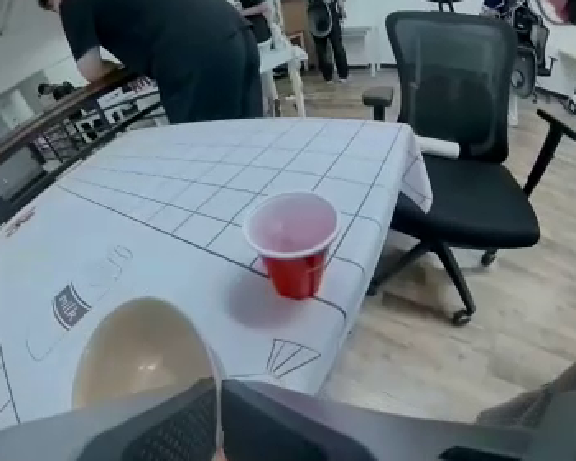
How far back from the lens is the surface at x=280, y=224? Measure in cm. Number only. 22.3
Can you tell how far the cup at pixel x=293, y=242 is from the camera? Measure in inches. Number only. 8.9
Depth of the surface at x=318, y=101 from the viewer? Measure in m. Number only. 3.047
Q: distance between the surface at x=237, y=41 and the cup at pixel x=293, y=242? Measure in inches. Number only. 34.8
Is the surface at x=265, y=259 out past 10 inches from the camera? no
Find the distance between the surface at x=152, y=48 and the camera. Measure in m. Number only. 0.662
